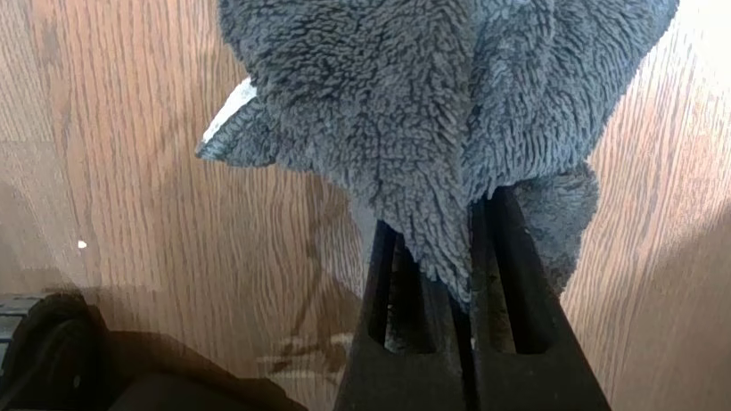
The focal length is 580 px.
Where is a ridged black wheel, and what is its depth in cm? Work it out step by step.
Position in the image: (21, 329)
Endpoints: (10, 295), (14, 391)
Apparent size = √((14 - 10)² + (391 - 295)²) = 96 px
True size ≈ 8.0 cm
Depth = focal length × true size / apparent size = 580 × 8.0 / 96 = 48.3 cm
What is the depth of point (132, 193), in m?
0.506
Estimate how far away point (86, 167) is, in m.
0.495
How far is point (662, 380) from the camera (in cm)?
62.9
